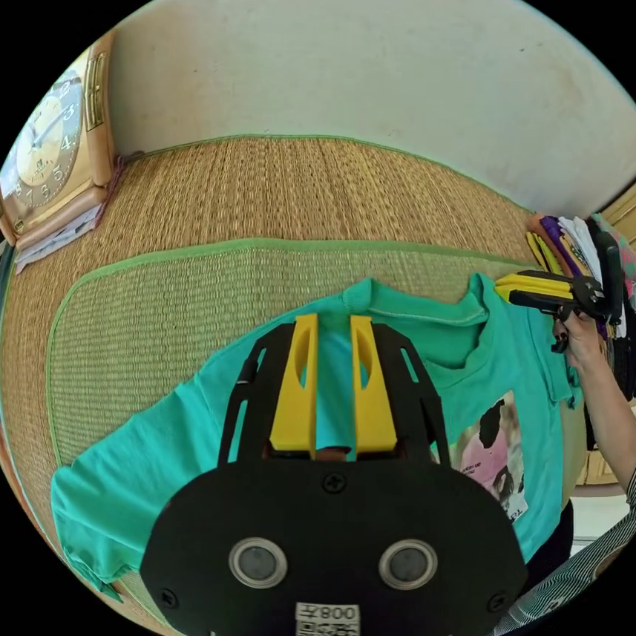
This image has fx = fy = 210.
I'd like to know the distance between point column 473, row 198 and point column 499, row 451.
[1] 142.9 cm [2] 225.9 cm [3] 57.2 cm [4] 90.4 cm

[3] 57.2 cm

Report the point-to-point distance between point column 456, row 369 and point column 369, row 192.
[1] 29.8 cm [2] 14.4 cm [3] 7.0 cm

[1] 29.8 cm

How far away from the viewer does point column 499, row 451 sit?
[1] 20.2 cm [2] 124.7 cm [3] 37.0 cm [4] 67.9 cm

[1] 20.2 cm

